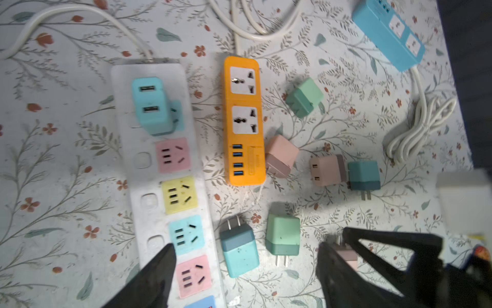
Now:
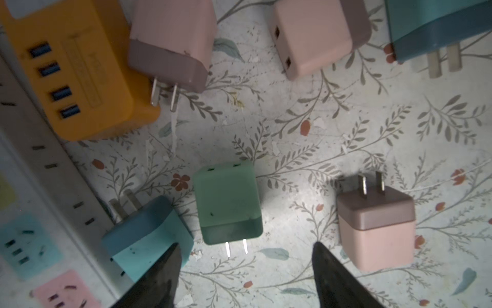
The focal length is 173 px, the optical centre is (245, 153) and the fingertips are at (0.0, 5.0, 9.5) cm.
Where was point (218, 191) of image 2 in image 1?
[285, 226]
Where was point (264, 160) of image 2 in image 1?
[298, 217]
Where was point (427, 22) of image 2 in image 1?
[363, 181]
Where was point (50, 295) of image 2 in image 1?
[185, 270]
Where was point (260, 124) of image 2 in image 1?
[298, 199]
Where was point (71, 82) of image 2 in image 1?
[245, 162]
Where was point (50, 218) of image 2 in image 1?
[207, 221]
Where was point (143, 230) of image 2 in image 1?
[248, 239]
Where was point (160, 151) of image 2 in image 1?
[251, 199]
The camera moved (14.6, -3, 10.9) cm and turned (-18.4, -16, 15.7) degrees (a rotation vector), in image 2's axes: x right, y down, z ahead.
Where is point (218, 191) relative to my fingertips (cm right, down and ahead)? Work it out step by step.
Match in image 1: (285, 226)
Lens distortion: small
With the camera's turn undone = (285, 226) rotated by (18.4, 16, -15.7) degrees = (348, 151)
Disparity in x = 348 - 218 = 130 px
Pixels from centre = 348 - 245 = 103 px
Depth = (focal length · move right - pixels from centre · move ahead) / disparity = (173 · 14.6 - 103 · 10.9) / 130 = (2525.8 - 1122.7) / 130 = 1403.1 / 130 = 10.8 cm
Right of the camera ≈ -1.7 cm
Down from the camera ≈ 2.2 cm
Offset = (right, down, depth) - fingertips = (-1.7, 2.2, 10.8) - (0.0, 5.0, 9.5) = (-1.7, -2.8, 1.3) cm
Would closing now pinch that exact spot? no
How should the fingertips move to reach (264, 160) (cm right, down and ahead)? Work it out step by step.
Match in image 1: (298, 217)
Lens distortion: small
With the camera's turn undone = (298, 217) rotated by (18.4, 16, -15.7) degrees = (362, 139)
Disparity in x = 362 - 264 = 98 px
Pixels from centre = 362 - 245 = 117 px
Depth = (focal length · move right - pixels from centre · move ahead) / disparity = (173 · 14.6 - 117 · 10.9) / 98 = (2525.8 - 1275.3) / 98 = 1250.5 / 98 = 12.8 cm
Right of the camera = (x - centre x) · depth / focal length = (264 - 245) · 12.8 / 173 = 1.4 cm
Down from the camera = (y - centre y) · depth / focal length = (160 - 153) · 12.8 / 173 = 0.5 cm
Offset = (right, down, depth) - fingertips = (1.4, 0.5, 12.8) - (0.0, 5.0, 9.5) = (1.4, -4.5, 3.3) cm
Would closing now pinch that exact spot? no
